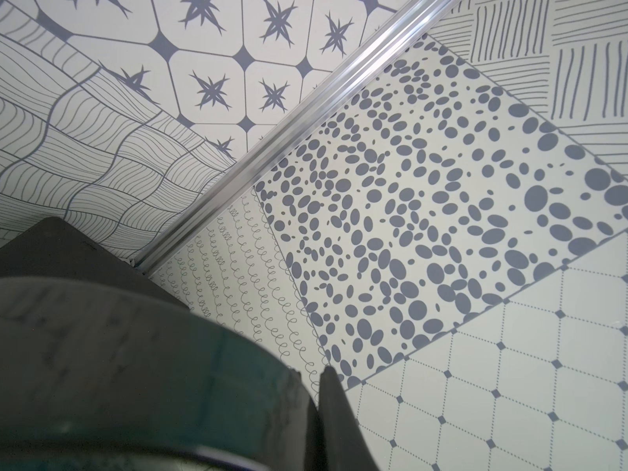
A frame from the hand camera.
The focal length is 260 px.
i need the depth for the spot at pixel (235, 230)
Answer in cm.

44.9cm

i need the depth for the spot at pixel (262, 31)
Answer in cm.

30.7cm

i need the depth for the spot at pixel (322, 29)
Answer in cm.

33.9cm

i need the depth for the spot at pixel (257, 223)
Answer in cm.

43.1cm

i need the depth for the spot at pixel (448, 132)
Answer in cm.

32.8cm

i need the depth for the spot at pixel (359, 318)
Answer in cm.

32.5cm

